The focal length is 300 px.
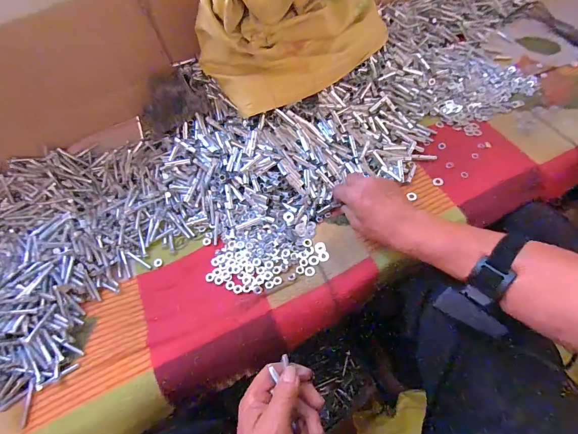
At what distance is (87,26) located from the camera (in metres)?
0.479

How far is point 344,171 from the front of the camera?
1.804 ft

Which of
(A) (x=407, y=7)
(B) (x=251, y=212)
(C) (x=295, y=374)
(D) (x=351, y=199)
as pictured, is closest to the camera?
(C) (x=295, y=374)

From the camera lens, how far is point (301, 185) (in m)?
0.517

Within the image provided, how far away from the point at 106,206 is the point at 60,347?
227mm

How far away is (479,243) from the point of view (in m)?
0.343

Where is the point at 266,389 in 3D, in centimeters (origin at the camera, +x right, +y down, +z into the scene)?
(-2.6, 19.7, 34.8)

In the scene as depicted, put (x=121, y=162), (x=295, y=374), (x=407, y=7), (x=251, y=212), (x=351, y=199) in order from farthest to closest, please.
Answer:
1. (x=407, y=7)
2. (x=121, y=162)
3. (x=251, y=212)
4. (x=351, y=199)
5. (x=295, y=374)

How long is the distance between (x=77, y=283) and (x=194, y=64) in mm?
426

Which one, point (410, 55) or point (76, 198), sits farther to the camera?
point (410, 55)

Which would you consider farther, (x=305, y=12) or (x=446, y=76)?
(x=446, y=76)

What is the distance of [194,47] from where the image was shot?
1.835 ft

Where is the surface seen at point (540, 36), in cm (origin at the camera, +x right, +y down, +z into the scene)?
(59.3, -42.6, 71.7)

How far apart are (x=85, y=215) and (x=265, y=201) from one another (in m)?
0.311

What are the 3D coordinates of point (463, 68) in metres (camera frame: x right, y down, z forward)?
(0.371, -0.317, 0.648)

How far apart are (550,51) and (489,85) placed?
21.1 cm

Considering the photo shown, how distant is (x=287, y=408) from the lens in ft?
1.048

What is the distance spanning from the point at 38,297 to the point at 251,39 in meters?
0.490

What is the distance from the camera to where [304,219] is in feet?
1.713

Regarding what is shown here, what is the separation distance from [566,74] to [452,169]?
403 millimetres

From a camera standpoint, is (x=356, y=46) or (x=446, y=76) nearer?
(x=356, y=46)

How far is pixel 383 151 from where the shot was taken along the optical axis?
56.9 cm

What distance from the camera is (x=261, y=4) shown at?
0.358m
